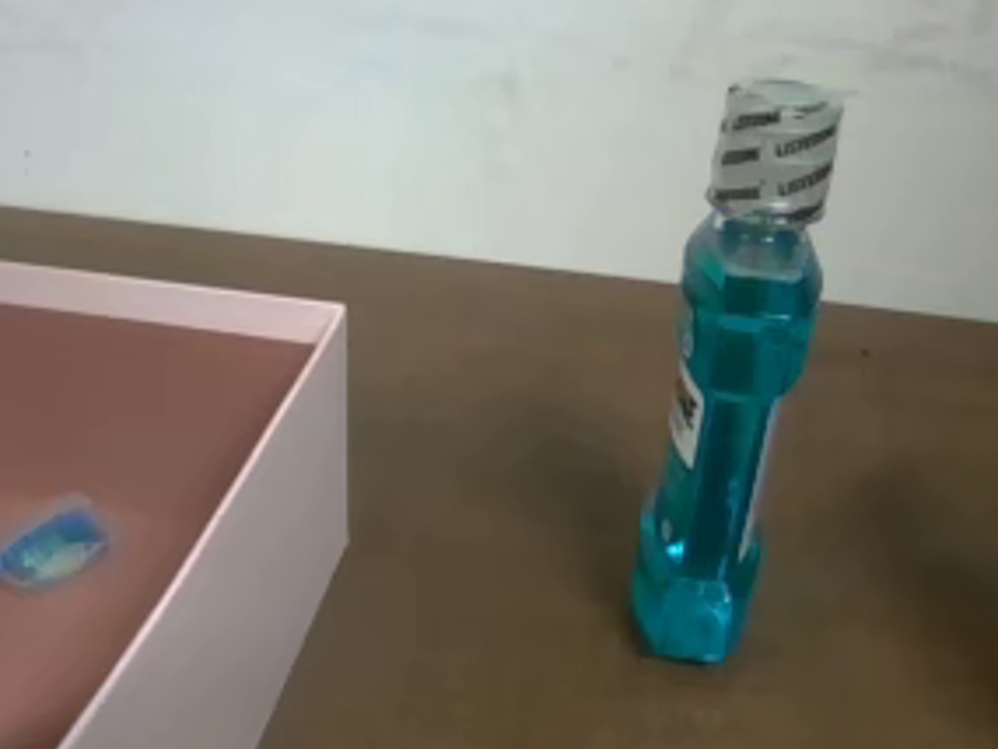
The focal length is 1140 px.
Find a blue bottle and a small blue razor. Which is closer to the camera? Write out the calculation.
Blue bottle: pixel (747, 264), depth ≈ 29.9 cm
Small blue razor: pixel (61, 544), depth ≈ 37.8 cm
Comparison: 29.9 < 37.8
Closer: blue bottle
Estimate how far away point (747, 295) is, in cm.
30.0
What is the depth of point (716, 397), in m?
0.317
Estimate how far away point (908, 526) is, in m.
0.440
